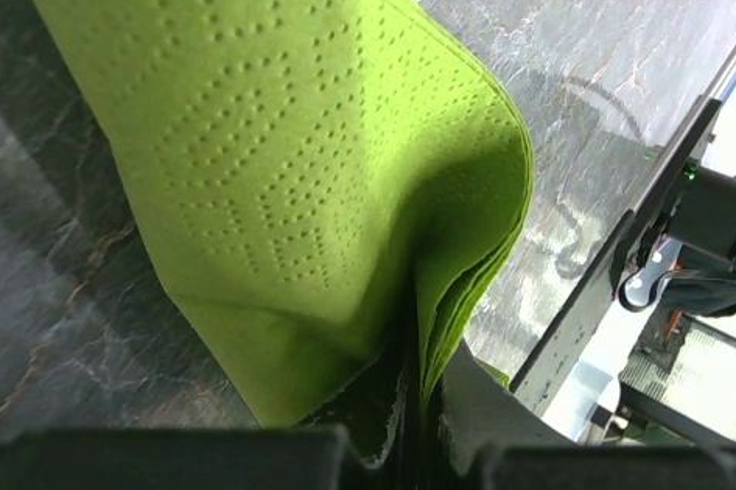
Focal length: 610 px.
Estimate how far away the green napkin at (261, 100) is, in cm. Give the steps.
Physical size ≈ 4.5 cm
Opposite edges: (120, 169), (430, 20)
Apparent size = √((430 − 120)² + (169 − 20)²) = 344 px
Depth = focal length × physical size ÷ apparent size = 610 × 4.5 ÷ 344 = 8.0 cm
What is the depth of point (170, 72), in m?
0.066
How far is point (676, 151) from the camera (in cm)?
47.5
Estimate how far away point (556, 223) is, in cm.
26.7
